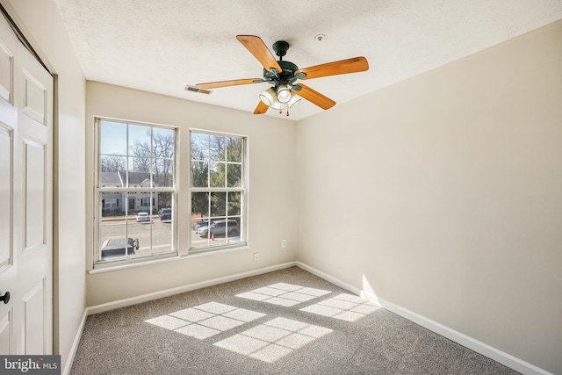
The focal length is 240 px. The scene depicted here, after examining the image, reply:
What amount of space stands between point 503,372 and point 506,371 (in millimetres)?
29

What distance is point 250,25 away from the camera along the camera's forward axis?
1751mm

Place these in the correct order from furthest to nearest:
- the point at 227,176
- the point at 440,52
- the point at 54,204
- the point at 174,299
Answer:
the point at 227,176 > the point at 174,299 > the point at 440,52 > the point at 54,204

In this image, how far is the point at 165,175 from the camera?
3158 millimetres

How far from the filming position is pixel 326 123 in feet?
12.0

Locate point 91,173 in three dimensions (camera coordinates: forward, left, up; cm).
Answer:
(264, 206, 15)

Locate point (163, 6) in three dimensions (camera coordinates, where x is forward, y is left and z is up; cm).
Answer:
(158, 77, 118)

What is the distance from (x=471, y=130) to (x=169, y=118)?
326 centimetres

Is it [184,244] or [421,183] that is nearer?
[421,183]

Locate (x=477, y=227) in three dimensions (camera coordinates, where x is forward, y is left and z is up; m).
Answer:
(2.11, -1.70, -0.35)

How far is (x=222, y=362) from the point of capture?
1.97m

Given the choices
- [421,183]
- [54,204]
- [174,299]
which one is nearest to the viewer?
[54,204]

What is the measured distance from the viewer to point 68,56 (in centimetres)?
188

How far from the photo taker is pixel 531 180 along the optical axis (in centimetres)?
182

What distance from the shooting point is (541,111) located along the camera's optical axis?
5.86 ft

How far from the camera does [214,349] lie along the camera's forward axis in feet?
6.98

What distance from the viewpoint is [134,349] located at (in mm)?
2104

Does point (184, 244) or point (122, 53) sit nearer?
point (122, 53)

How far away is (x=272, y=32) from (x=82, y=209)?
8.06 ft

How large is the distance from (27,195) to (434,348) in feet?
10.4

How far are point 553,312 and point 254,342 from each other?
231cm

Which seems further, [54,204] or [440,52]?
[440,52]

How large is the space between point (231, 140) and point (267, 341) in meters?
2.65
